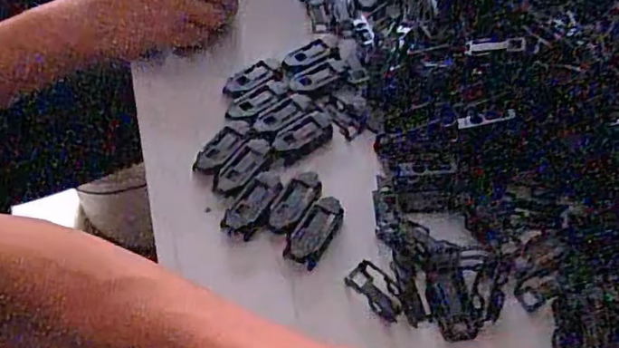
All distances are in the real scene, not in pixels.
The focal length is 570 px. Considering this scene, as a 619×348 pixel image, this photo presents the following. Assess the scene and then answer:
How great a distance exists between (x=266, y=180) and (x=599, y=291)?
22.0 cm

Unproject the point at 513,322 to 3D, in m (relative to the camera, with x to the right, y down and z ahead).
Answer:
(0.123, 0.089, 0.343)

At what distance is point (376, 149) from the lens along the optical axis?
0.41 metres

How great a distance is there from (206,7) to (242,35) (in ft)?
0.12

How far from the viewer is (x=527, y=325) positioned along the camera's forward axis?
34.3 centimetres

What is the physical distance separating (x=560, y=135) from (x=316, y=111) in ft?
0.56

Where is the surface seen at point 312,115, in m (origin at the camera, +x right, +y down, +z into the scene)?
(0.002, -0.043, 0.423)

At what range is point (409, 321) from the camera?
0.34 m

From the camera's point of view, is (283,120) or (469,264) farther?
(283,120)

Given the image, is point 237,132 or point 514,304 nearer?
point 514,304

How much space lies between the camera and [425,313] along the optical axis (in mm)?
346

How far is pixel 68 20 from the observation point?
1.471 feet

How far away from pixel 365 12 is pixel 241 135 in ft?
0.58

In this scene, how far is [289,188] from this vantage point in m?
0.38

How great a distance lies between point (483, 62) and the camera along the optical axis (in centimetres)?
41.4

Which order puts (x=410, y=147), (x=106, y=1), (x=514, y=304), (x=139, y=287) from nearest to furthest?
(x=139, y=287) → (x=514, y=304) → (x=410, y=147) → (x=106, y=1)

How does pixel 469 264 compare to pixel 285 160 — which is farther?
pixel 285 160

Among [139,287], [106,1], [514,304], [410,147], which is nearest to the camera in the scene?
[139,287]

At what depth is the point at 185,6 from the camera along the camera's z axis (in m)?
0.46

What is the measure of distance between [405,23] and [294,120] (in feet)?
0.48

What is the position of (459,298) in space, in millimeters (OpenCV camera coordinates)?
(92, 76, 349)

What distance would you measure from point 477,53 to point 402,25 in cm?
8.8

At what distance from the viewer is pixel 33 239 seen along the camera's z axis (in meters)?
0.29
